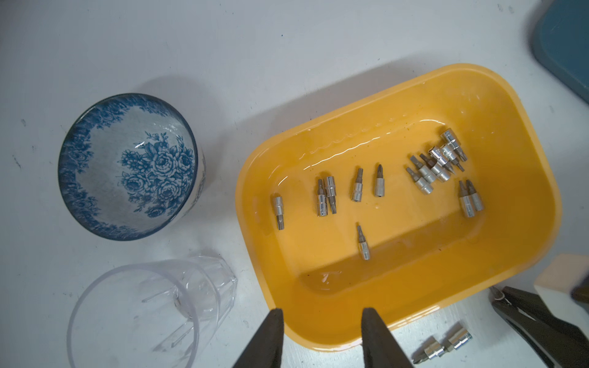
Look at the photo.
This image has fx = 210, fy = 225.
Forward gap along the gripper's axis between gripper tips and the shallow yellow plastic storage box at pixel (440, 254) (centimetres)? 9.8 cm
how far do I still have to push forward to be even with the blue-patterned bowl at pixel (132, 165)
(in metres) 0.135 m
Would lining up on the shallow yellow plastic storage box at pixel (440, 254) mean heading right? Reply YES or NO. YES
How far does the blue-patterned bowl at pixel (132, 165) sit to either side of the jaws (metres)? left 0.175 m
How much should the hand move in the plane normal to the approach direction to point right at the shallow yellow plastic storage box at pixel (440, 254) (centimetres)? right 13.9 cm, then down 6.2 cm
